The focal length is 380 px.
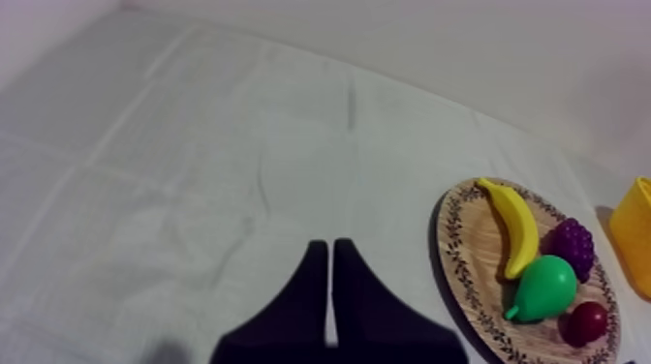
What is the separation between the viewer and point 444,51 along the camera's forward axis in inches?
24.34

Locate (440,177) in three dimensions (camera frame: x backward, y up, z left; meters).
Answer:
(-0.479, 0.010, -0.151)

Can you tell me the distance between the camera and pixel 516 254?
1.218 ft

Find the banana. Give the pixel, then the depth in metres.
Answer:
[518, 225], 0.394 metres

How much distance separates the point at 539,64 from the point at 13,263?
2.716ft

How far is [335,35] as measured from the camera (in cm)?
62.4

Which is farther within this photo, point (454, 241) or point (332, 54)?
point (332, 54)

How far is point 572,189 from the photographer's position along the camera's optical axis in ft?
1.930

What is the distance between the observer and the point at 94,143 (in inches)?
14.42

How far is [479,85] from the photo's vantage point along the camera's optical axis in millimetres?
647

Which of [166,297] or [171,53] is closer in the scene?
[166,297]

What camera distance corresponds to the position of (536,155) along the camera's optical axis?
2.061 ft

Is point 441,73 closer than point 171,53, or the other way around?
point 171,53

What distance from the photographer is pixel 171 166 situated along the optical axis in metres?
0.376

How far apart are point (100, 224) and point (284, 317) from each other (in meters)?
0.306

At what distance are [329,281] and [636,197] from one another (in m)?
0.641

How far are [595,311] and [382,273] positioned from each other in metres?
0.241

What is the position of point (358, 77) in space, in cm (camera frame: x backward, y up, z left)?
(-61.8, 18.2, -5.7)
